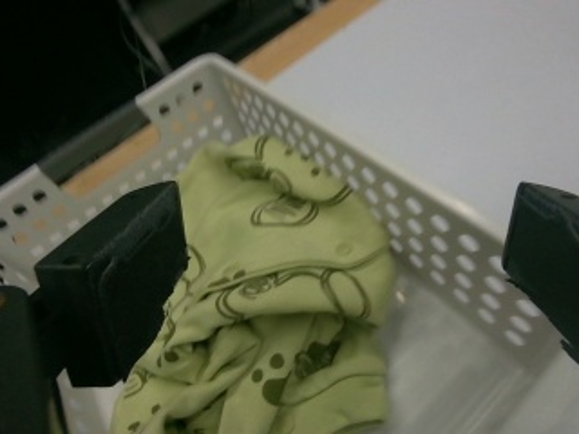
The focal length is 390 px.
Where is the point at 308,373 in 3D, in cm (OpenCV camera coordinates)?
(1.0, 7.6, 19.1)

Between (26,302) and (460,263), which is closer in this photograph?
(26,302)

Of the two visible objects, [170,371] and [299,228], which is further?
[299,228]

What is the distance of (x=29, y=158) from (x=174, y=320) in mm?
1776

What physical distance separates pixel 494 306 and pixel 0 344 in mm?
174

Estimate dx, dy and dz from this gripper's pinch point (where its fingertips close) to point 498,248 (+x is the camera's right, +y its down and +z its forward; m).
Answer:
(0.060, 0.006, 0.031)

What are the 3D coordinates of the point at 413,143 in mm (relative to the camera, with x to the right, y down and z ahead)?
(93, -55, 288)

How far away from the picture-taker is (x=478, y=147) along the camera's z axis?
10.49 inches

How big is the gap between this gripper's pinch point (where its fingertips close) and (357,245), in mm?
98

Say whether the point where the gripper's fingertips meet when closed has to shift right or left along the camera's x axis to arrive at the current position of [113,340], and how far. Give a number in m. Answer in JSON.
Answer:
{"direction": "left", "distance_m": 0.049}

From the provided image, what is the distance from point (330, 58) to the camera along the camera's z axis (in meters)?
0.39

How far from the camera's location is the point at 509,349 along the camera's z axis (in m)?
0.18

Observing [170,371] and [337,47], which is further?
[337,47]

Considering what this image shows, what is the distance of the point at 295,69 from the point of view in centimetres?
39.8

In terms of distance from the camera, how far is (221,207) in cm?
25.2

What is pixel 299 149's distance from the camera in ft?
0.82

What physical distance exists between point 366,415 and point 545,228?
0.436 feet

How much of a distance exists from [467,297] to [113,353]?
0.542ft

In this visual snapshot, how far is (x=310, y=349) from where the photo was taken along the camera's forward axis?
0.630ft

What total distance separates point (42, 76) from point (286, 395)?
5.891 feet

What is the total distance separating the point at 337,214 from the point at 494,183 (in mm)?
111

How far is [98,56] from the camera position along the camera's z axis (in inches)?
62.43

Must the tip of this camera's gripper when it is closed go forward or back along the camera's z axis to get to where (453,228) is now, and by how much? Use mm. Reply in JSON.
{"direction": "forward", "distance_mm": 50}

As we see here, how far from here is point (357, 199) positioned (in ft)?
0.71

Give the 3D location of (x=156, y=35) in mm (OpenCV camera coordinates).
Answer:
(-537, -740, 1623)

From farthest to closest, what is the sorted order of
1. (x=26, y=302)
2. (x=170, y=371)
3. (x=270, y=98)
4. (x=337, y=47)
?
(x=337, y=47) > (x=270, y=98) > (x=170, y=371) > (x=26, y=302)

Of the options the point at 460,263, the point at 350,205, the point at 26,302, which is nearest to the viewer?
the point at 26,302
